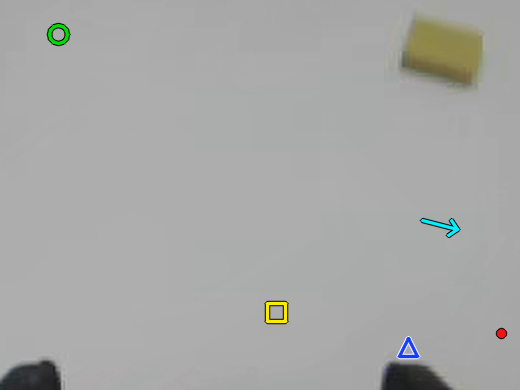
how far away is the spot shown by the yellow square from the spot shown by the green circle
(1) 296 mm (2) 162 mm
2
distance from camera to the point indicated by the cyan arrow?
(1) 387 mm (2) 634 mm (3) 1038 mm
1
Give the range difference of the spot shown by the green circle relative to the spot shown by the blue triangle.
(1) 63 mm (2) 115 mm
1
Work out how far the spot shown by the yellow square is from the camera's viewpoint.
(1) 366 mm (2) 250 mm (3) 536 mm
1
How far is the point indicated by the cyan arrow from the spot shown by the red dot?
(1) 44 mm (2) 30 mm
1
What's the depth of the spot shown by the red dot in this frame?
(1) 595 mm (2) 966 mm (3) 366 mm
3
